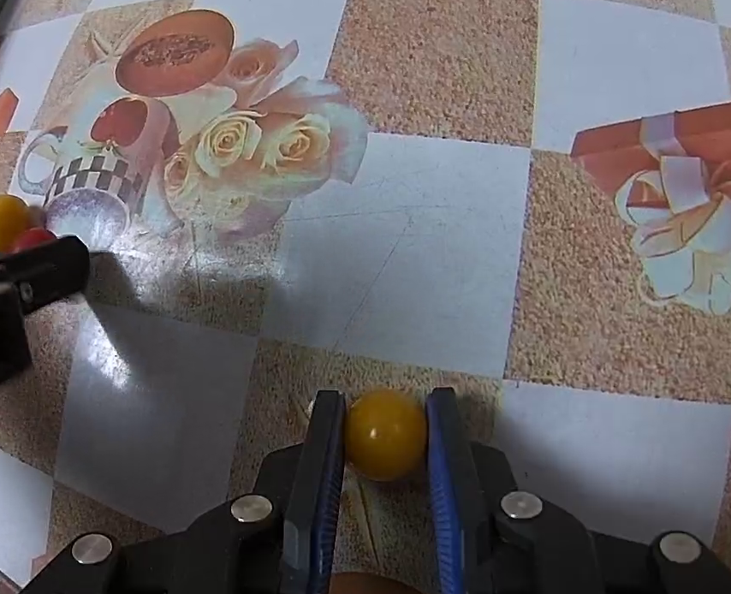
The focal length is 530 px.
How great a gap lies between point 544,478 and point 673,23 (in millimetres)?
150

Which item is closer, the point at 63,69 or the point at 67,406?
the point at 67,406

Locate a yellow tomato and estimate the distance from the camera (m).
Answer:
[385,434], 0.110 m

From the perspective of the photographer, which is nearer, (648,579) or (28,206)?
(648,579)

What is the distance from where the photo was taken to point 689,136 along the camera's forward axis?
12.9 cm

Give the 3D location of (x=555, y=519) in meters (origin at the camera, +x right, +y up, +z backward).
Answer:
(0.028, -0.034, -0.071)

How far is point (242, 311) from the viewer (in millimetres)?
145

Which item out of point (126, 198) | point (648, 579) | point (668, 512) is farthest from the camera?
point (126, 198)

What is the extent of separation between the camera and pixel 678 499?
11.0 cm

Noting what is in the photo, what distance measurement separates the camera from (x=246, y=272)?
0.483 feet

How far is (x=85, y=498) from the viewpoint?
14.3cm

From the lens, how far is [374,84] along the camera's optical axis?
0.152 m

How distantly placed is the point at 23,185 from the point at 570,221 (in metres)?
0.200

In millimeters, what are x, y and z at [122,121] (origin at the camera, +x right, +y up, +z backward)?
(-89, 63, -171)

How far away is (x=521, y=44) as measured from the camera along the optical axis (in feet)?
0.478

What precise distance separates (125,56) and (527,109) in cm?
15.5

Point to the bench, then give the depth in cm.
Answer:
(438, 222), 13.9 cm

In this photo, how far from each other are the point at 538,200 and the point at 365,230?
4.8cm

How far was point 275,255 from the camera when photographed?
0.146 metres
